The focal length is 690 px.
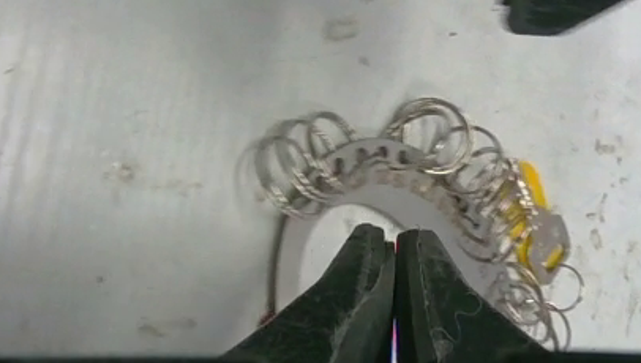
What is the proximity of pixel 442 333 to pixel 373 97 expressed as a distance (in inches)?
4.85

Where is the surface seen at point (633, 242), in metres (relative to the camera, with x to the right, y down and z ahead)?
(0.142, 0.028, 0.296)

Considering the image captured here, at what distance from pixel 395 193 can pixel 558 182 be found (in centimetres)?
8.7

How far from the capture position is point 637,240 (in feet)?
0.976

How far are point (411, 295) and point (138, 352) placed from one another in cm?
8.2

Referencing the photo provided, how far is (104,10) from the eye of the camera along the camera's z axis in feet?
0.507

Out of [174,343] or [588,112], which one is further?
[588,112]

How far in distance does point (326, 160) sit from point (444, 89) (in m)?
0.054

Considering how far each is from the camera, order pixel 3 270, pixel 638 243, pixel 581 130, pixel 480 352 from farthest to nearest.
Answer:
pixel 638 243
pixel 581 130
pixel 3 270
pixel 480 352

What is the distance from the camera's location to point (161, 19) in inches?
6.38

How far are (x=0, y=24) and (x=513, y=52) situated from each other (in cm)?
16.5

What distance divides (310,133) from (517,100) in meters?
0.093

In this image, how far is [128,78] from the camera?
0.158 m

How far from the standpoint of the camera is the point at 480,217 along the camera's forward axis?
0.231 metres

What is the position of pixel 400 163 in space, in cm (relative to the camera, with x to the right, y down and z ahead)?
(2.5, -0.6, 20.7)

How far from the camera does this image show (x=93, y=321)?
156 mm

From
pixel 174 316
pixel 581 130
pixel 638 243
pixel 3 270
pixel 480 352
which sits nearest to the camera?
pixel 480 352

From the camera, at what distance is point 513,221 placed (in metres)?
0.241

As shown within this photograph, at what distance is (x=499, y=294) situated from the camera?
9.37 inches

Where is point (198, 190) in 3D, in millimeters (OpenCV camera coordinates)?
(-29, 2, 169)

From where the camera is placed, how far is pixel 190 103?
16.7 cm

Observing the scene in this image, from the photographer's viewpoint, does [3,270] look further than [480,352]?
Yes

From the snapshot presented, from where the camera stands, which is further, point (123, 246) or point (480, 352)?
point (123, 246)
